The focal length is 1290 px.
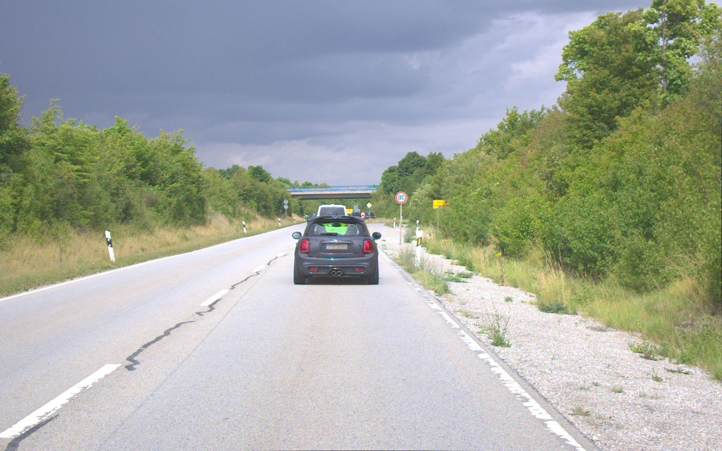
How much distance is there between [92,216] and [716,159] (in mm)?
33721

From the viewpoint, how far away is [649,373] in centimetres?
1374

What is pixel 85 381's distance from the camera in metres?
11.6

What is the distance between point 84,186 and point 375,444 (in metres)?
43.1

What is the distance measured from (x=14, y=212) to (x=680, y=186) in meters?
23.8

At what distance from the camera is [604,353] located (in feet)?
51.6

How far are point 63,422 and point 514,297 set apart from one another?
16.7 m

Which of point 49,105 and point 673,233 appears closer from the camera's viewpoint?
point 673,233

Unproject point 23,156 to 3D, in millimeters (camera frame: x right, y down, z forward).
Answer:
(-11954, -2280, 45980)

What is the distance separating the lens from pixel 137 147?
69.8m

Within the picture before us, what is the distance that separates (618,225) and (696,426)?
14705 mm

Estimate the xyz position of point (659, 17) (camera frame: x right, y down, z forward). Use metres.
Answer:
(9.55, -6.44, 40.91)

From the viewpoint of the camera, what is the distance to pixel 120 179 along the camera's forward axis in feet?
200

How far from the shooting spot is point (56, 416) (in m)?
9.59

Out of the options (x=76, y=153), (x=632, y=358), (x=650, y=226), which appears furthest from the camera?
(x=76, y=153)

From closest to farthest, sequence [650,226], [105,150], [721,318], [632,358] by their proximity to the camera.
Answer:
[632,358], [721,318], [650,226], [105,150]

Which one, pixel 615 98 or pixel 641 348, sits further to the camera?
pixel 615 98

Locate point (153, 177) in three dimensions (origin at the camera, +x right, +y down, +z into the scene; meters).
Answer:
(-12.50, -2.65, 78.66)

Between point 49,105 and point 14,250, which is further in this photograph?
point 49,105

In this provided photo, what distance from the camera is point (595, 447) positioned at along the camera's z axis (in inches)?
331

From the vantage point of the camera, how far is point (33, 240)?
42264 millimetres

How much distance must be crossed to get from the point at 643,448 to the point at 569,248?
23.2 m

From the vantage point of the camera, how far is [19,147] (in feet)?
143
